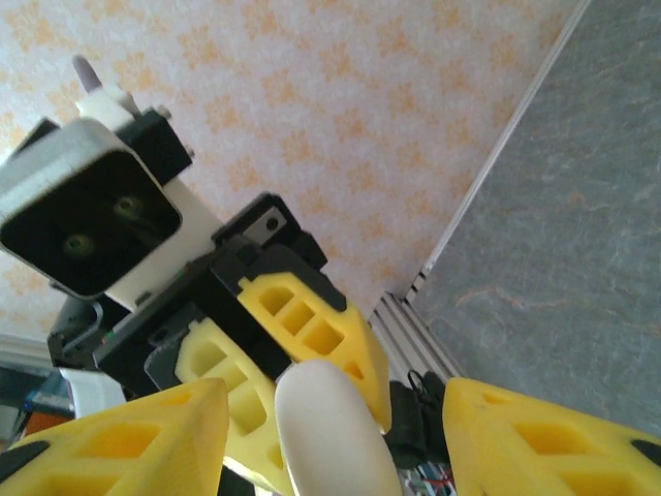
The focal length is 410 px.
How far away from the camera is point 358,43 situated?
60.5 cm

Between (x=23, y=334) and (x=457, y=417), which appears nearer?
(x=457, y=417)

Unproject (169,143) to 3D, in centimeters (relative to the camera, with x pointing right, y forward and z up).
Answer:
(-5.6, 13.6, 3.4)

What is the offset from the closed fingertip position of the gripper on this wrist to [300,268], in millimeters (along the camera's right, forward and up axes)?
(-13, 50, 27)

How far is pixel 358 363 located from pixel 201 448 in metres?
0.054

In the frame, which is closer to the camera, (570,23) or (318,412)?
(318,412)

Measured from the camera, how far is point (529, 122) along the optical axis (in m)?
0.604

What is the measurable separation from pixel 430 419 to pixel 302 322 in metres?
0.411

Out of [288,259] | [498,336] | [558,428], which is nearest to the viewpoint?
[558,428]

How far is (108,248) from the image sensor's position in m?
0.127

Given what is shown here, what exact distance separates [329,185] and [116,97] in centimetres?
54.9

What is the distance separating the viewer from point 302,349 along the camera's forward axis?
12.7 cm

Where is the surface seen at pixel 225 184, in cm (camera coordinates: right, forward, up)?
(-17.3, 63.9, 9.5)

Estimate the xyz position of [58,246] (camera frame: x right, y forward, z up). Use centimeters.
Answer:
(-8.0, 11.5, -0.1)

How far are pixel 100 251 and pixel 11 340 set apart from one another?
721mm

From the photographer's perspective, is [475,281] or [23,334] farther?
[23,334]

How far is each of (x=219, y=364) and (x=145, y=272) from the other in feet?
0.180

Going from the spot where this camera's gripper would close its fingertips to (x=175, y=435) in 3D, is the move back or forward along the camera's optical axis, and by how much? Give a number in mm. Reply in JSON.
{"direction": "back", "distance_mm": 28}

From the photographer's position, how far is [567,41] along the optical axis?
0.587 m

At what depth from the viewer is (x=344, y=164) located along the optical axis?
0.676m

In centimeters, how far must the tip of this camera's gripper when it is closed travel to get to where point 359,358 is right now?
2.8

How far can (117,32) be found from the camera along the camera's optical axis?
524 mm

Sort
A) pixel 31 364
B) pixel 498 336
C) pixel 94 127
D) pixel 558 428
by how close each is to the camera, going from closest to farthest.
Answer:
pixel 558 428, pixel 94 127, pixel 498 336, pixel 31 364

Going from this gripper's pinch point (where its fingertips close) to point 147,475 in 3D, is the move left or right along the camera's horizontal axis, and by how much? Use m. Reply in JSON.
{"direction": "left", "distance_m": 0.026}

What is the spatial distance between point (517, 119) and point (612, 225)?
0.883ft

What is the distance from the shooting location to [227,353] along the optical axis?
130mm

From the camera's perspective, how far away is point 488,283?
574 mm
